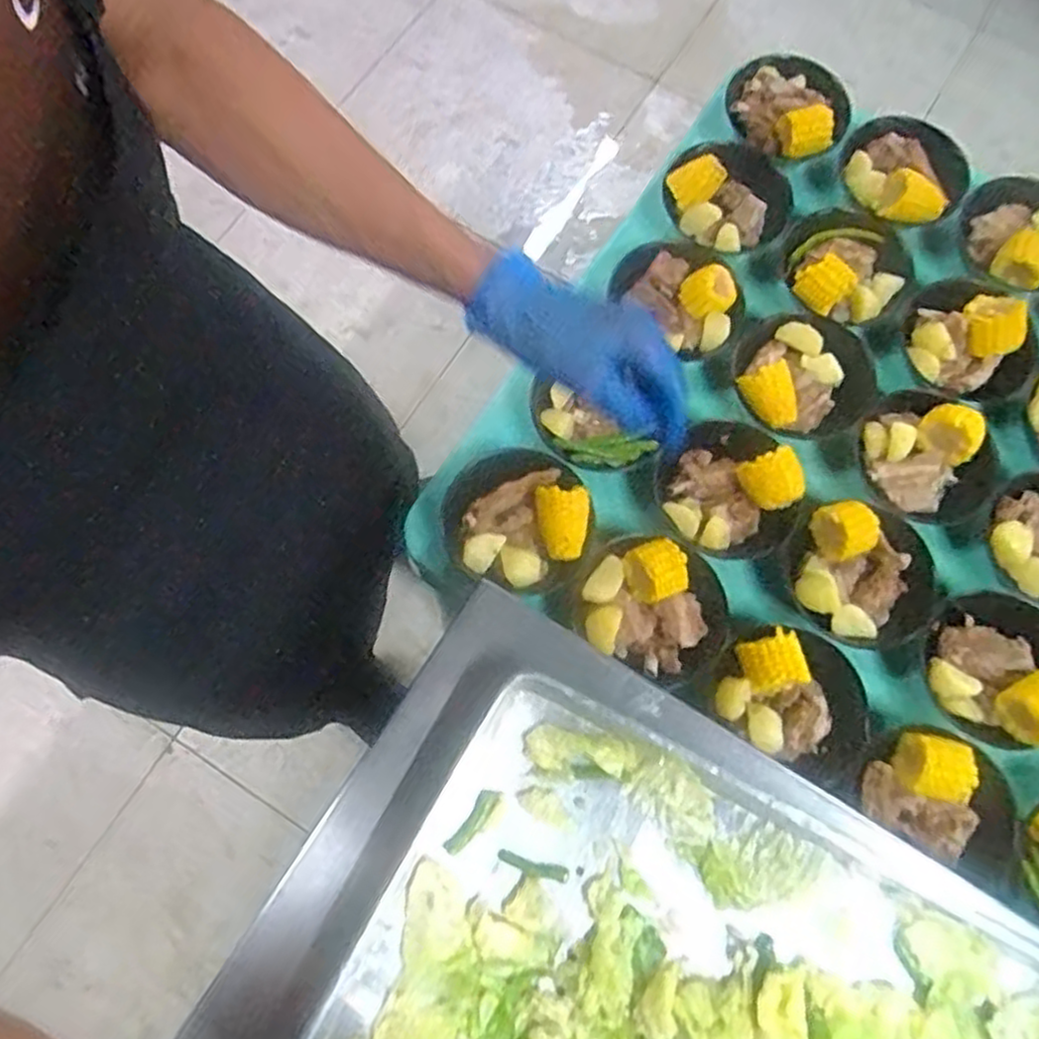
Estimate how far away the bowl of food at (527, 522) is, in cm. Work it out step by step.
Edges: (441, 519), (595, 519)
Real size ≈ 14.3 cm
Size in pixels = 595 - 441 = 154 px
Focal length ≈ 750 px
Distance from the camera = focal length · real size / size in pixels = 750 · 14.3 / 154 = 69.6 cm
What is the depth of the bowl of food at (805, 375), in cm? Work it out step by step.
Edges: (733, 375), (875, 375)
Real size ≈ 14.6 cm
Size in pixels = 875 - 733 = 142 px
Distance from the camera = focal length · real size / size in pixels = 750 · 14.6 / 142 = 77.1 cm
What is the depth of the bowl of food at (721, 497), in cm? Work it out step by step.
Edges: (654, 489), (805, 489)
Real size ≈ 14.6 cm
Size in pixels = 805 - 654 = 151 px
Distance from the camera = focal length · real size / size in pixels = 750 · 14.6 / 151 = 72.5 cm
